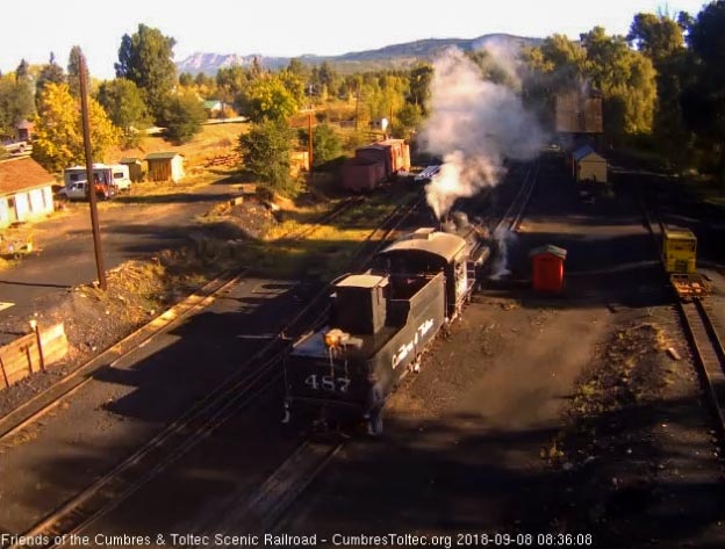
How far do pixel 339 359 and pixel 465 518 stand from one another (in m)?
3.94

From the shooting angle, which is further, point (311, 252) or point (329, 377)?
point (311, 252)

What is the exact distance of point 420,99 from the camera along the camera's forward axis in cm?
5750

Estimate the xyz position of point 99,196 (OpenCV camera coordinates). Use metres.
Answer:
(-16.84, -4.98, 43.44)

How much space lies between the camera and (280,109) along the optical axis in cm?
6756

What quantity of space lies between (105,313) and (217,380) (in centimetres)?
650

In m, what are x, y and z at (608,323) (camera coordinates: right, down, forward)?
(7.40, 1.47, 20.44)

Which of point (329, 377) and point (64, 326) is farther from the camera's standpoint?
point (64, 326)

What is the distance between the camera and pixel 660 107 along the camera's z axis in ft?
199

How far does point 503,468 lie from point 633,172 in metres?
49.1

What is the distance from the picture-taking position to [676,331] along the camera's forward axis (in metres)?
18.9

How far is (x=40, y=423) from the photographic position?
15156 millimetres

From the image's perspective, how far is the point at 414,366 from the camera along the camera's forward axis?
16.4 m

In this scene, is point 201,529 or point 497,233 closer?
point 201,529

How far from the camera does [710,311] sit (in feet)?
67.5

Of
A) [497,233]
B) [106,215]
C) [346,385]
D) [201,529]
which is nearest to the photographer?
[201,529]

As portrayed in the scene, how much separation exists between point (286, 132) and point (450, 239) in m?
23.2

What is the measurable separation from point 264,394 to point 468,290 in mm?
8040

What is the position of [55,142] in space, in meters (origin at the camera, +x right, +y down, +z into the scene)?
(-21.82, -9.40, 48.19)

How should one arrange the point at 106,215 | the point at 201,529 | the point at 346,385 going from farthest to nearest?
the point at 106,215 → the point at 346,385 → the point at 201,529

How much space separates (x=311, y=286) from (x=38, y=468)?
1313 cm

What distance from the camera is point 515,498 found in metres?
11.6

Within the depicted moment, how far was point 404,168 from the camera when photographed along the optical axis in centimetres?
5431
